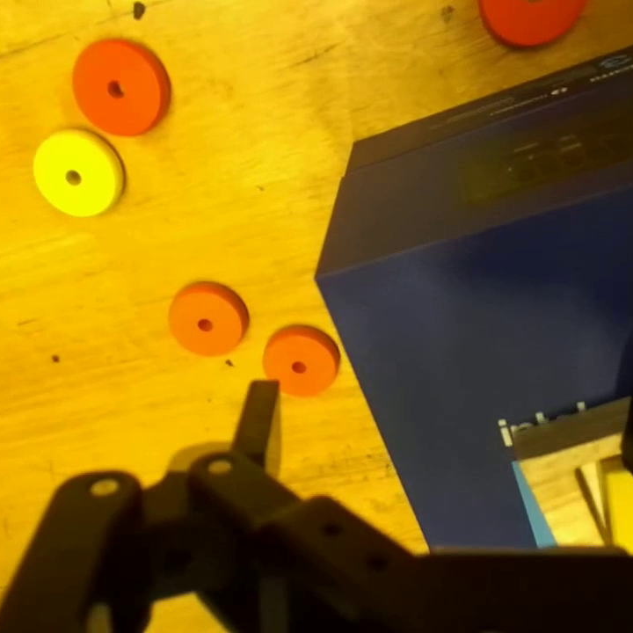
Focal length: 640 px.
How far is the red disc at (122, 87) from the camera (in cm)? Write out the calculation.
True size ≈ 3.8 cm
Opposite edges: (73, 87), (170, 87)
Size in pixels = 170 − 73 = 97 px
Distance = focal length × true size ÷ size in pixels = 640 × 3.8 ÷ 97 = 25.1 cm
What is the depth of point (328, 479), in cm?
36.7
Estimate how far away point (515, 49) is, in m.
0.241
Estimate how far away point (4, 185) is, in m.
0.293
